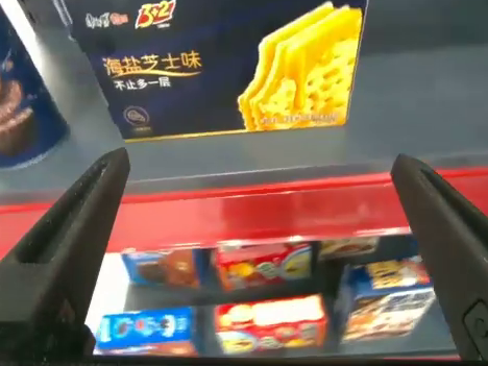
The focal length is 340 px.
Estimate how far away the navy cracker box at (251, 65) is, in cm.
19.8
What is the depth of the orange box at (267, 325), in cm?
45.5
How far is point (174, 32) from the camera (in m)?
0.18
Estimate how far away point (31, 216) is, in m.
0.22
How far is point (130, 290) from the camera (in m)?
0.57
